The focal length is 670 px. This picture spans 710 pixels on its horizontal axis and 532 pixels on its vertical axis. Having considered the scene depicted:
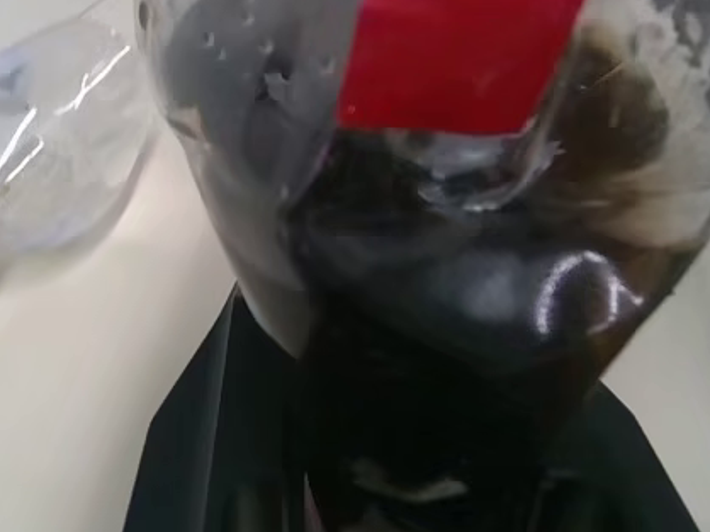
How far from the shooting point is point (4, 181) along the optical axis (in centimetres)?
21.6

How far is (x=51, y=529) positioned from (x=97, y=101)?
0.491ft

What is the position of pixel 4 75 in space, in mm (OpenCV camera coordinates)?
(-122, -66, 220)

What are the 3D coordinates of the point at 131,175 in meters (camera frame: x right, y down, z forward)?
(-0.098, -0.040, 0.286)

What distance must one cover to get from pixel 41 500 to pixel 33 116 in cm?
12.7

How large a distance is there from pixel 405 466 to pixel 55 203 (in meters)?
0.205

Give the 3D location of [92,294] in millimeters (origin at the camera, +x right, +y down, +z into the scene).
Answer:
(-95, 10, 237)

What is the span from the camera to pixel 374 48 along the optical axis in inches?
2.27

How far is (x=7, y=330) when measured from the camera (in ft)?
0.726

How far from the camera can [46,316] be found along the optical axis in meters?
0.228

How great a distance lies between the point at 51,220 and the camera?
9.10 inches

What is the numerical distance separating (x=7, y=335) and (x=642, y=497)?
0.211 metres

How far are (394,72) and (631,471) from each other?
43 millimetres

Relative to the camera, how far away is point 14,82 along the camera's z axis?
221 millimetres

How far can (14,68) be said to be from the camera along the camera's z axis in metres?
0.222

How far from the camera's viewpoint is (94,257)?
9.84 inches

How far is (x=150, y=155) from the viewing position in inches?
11.74
